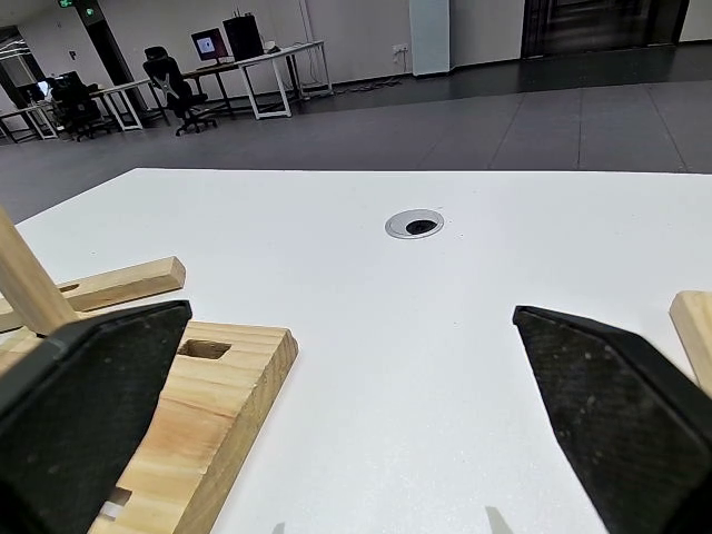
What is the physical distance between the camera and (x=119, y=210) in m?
0.53

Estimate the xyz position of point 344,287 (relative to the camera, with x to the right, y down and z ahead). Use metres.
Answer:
(-0.008, 0.000, 0.276)

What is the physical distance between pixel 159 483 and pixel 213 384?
53mm

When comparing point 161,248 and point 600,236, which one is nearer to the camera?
point 600,236

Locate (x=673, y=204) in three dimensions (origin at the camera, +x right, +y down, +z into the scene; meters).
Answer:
(0.272, -0.071, 0.286)

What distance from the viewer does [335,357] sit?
22.0 centimetres

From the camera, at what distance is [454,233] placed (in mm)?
311

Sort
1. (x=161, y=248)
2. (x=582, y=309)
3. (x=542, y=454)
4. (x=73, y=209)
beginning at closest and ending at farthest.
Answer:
(x=542, y=454)
(x=582, y=309)
(x=161, y=248)
(x=73, y=209)

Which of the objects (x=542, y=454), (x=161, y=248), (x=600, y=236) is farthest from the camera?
(x=161, y=248)

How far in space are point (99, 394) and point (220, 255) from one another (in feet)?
1.02

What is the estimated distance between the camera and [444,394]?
0.616 feet

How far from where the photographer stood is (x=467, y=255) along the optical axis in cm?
28.1

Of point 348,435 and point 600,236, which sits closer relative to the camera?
point 348,435

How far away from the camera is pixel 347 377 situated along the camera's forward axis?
0.21 metres

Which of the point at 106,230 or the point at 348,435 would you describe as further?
the point at 106,230

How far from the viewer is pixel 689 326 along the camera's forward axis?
18.3 centimetres

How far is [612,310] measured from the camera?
8.33 inches

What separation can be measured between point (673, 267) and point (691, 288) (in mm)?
22

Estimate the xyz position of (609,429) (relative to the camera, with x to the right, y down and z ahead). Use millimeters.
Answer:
(47, 27, 63)

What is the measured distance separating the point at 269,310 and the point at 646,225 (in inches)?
12.24

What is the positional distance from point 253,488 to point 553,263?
0.815ft

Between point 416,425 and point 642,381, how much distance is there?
134mm

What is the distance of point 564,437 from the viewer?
0.08 meters
